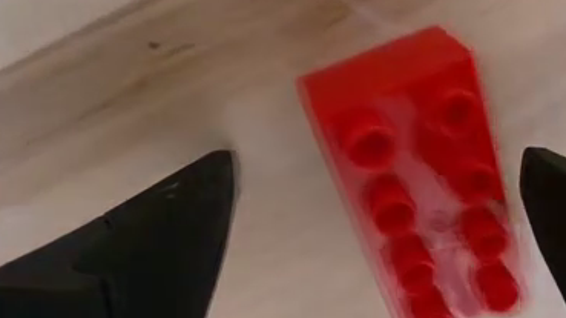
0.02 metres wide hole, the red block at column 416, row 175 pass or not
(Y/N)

N

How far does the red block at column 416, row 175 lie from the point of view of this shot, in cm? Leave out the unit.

9.6

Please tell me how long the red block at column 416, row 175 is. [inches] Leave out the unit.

2.5

